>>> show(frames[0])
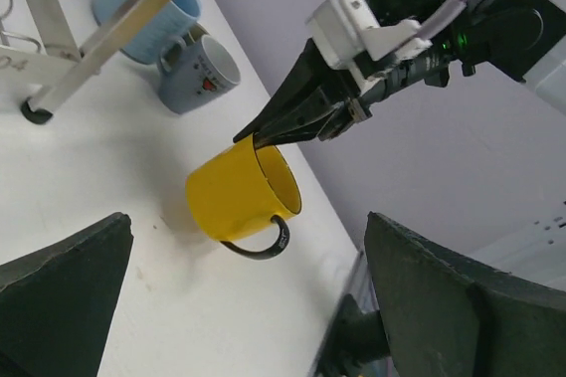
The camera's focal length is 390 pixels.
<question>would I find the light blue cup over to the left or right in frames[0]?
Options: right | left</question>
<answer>left</answer>
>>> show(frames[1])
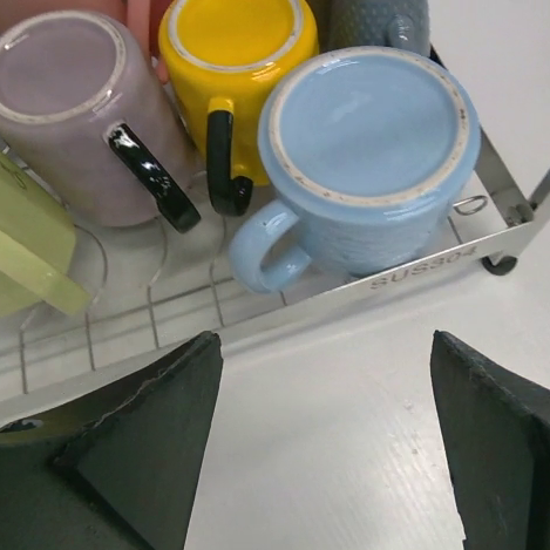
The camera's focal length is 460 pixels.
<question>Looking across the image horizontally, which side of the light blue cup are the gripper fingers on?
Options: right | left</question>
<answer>left</answer>
